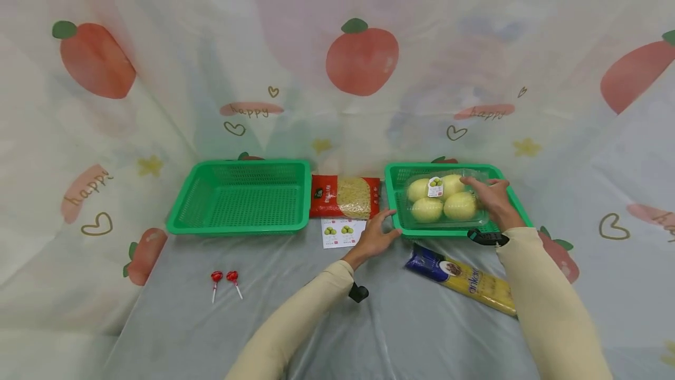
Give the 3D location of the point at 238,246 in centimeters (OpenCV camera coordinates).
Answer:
(-26.7, 17.5, 67.6)

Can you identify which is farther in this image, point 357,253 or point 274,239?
point 274,239

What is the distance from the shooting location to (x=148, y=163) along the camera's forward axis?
2.110ft

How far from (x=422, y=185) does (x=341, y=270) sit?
1.206 feet

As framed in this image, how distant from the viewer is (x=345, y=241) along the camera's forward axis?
0.687 metres

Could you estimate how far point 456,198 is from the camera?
584mm

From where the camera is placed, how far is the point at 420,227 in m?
0.684

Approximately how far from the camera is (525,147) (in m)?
0.707

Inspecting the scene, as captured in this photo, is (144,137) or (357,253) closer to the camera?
(357,253)

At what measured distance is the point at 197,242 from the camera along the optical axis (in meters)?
0.681

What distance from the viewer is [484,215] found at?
1.914ft

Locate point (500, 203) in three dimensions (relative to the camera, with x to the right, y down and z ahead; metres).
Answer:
(0.343, 0.033, 0.510)

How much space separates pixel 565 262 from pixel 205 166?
3.199ft

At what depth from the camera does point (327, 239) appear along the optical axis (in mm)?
688

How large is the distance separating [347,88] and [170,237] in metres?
0.643

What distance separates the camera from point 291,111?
619 millimetres

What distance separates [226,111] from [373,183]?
473mm

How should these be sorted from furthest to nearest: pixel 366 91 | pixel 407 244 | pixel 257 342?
1. pixel 407 244
2. pixel 366 91
3. pixel 257 342

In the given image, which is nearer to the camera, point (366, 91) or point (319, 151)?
point (366, 91)

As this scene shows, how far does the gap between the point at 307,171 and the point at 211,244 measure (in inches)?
13.80

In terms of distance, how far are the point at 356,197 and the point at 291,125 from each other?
0.976 ft

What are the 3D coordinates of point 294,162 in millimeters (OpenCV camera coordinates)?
(-125, -92, 745)

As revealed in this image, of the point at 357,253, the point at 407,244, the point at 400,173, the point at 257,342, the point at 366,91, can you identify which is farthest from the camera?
the point at 400,173
